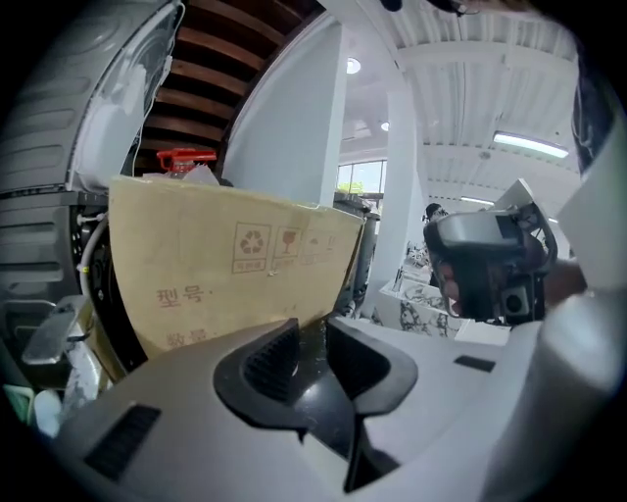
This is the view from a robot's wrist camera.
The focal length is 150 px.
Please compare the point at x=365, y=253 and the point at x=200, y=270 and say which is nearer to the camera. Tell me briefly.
The point at x=200, y=270 is nearer the lens.
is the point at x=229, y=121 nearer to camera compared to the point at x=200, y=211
no
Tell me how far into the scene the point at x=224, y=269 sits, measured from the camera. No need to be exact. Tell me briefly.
About 17 cm from the camera.
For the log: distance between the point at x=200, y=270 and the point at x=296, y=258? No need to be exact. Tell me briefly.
approx 15 cm
